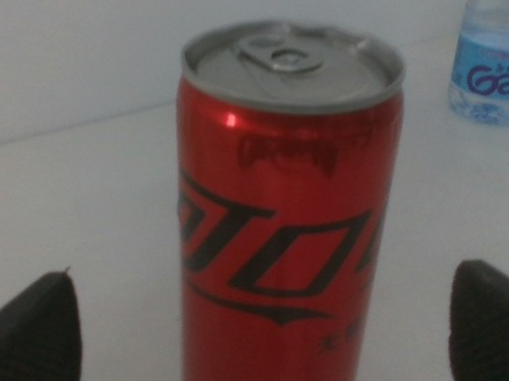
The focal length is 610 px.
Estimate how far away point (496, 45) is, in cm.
42.8
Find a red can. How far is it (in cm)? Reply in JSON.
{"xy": [283, 224], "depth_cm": 16.3}
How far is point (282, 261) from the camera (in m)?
0.168
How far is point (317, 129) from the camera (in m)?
0.157
